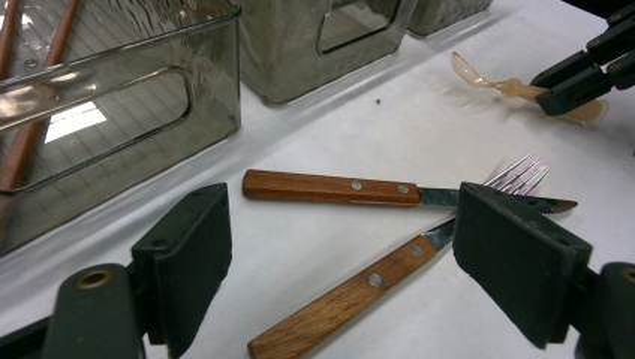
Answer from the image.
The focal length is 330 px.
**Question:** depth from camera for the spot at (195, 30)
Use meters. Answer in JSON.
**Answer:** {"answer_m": 0.14}

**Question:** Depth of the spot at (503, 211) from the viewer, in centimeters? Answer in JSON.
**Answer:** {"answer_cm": 8}

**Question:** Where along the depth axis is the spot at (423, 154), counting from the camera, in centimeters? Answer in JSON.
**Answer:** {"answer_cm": 22}

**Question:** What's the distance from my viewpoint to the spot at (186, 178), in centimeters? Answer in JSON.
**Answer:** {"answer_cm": 18}

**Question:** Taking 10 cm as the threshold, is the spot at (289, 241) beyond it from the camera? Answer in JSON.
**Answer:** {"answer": true}

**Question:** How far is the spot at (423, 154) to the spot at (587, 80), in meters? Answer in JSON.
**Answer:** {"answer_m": 0.13}

